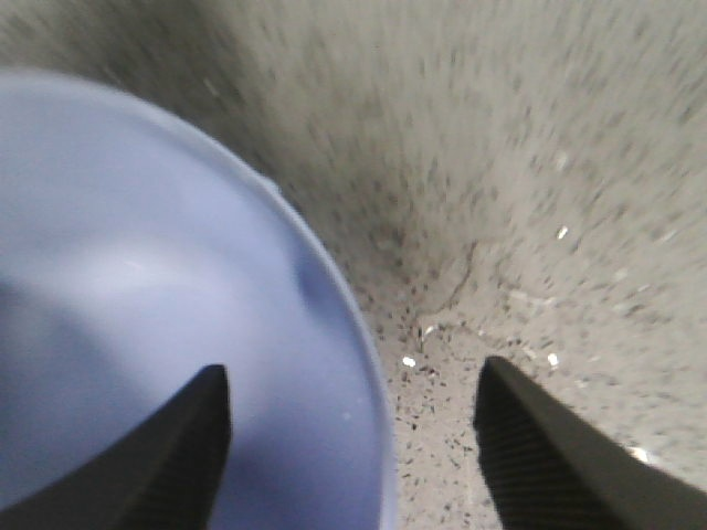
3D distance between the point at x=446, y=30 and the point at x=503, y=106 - 3cm
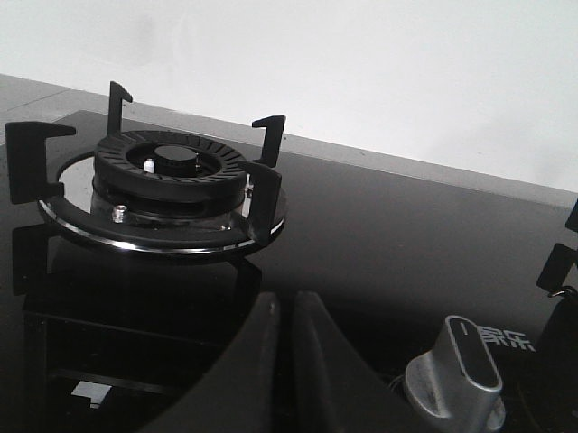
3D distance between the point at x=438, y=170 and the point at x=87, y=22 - 48cm
